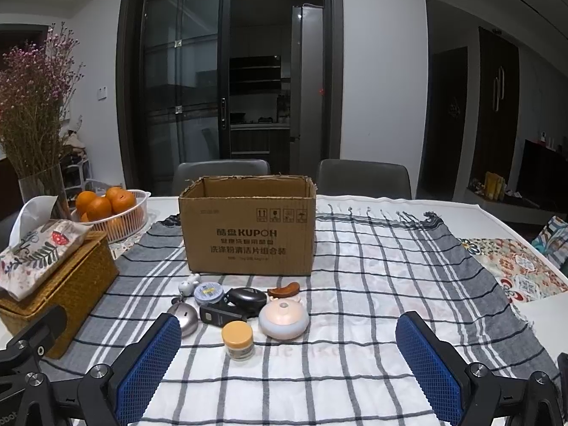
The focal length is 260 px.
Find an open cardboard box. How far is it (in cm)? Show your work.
Pixel: (248, 228)
Endpoints: (181, 224), (314, 225)
Apparent span = sqrt((314 - 181)^2 + (225 - 224)^2) = 133 px
Real span: about 22.6 cm
Distance from the camera = focal length * real span / apparent span = 260 * 22.6 / 133 = 44.2 cm
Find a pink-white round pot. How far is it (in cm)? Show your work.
Pixel: (283, 319)
Endpoints: (259, 321), (309, 318)
Apparent span = sqrt((309 - 259)^2 + (321 - 318)^2) = 50 px
Real span: about 6.8 cm
Distance from the camera = focal length * real span / apparent span = 260 * 6.8 / 50 = 35.4 cm
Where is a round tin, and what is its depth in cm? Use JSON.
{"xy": [208, 293], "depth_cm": 40.2}
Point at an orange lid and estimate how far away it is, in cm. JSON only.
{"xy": [237, 339], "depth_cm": 29.9}
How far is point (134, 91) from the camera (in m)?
1.428
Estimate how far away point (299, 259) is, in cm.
45.1
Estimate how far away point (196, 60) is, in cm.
137.4
